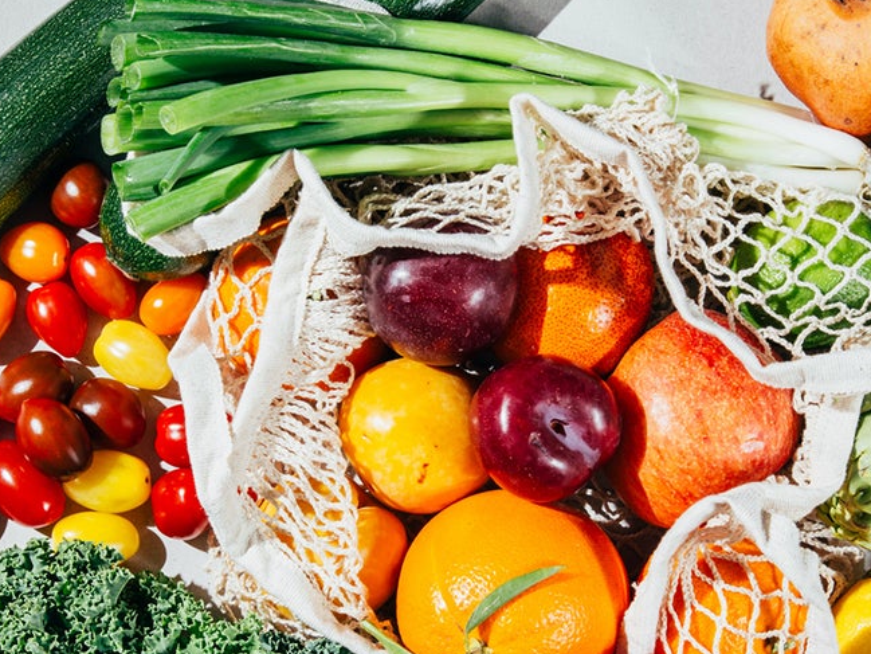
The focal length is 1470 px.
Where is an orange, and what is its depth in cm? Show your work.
Pixel: (529, 623)
Edge pixels: (403, 568), (619, 633)
Apparent span = √((619 - 403)² + (633 - 568)²) = 226 px
Real span ≈ 7.8 cm
Depth = focal length × real span / apparent span = 1470 × 7.8 / 226 = 50.7 cm
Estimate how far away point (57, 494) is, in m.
0.593
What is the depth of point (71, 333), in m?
0.597
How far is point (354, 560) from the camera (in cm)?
53.4
